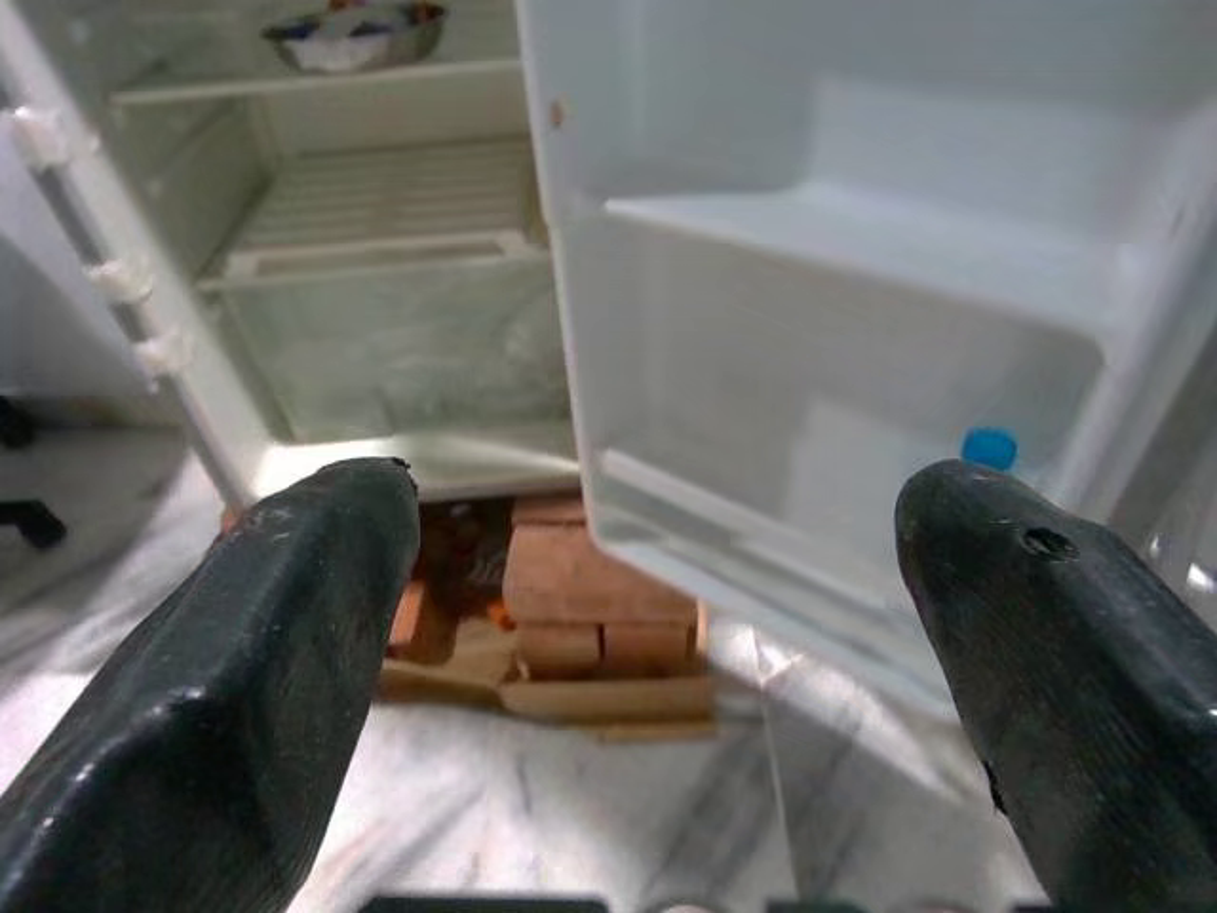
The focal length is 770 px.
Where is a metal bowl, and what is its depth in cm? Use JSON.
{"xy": [377, 48], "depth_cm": 58.9}
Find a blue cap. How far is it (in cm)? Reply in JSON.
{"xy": [991, 447], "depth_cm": 44.3}
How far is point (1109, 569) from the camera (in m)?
0.068
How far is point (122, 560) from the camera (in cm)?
111.3
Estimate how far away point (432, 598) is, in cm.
97.0
